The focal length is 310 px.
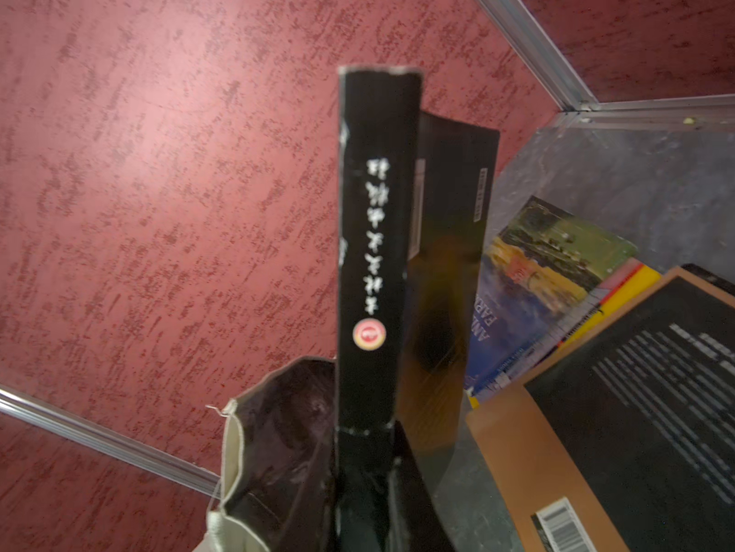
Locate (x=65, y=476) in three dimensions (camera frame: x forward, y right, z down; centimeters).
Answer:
(68.0, -69.1, 42.7)

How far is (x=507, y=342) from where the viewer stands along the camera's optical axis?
0.35 metres

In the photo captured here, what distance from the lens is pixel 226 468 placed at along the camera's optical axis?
22.5cm

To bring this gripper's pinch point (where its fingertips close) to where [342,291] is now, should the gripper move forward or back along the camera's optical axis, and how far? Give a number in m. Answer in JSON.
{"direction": "back", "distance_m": 0.039}

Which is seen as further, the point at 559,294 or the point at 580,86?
the point at 580,86

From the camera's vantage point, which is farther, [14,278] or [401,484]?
[14,278]

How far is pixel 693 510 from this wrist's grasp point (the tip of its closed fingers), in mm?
212

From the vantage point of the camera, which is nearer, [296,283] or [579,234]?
[579,234]

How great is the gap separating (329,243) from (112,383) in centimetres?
62.2

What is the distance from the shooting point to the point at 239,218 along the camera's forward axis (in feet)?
1.95

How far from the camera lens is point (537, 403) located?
0.902 ft

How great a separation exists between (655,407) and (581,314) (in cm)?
10.8

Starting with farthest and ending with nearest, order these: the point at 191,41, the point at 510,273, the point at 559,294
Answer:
the point at 191,41 > the point at 510,273 > the point at 559,294

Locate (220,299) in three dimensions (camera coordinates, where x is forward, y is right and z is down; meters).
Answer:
(0.659, -0.320, 0.047)

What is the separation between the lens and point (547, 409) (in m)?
0.27

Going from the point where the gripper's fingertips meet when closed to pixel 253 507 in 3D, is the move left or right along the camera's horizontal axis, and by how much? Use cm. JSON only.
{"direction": "left", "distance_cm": 8.3}

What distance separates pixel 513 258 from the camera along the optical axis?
15.60 inches

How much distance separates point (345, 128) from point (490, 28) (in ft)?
2.08

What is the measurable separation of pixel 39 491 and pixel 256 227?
2.332 feet

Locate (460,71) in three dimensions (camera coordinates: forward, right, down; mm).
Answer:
(542, 160, -331)

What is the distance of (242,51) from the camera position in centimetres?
49.2

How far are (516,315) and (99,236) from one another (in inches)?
28.76

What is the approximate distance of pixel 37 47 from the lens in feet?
1.48

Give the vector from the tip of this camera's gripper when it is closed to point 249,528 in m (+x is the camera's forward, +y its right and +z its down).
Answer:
(0.122, -0.081, 0.117)

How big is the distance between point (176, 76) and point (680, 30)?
68.0 centimetres

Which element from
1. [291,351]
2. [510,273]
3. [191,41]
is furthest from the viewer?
[291,351]

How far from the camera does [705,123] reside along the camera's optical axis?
0.34m
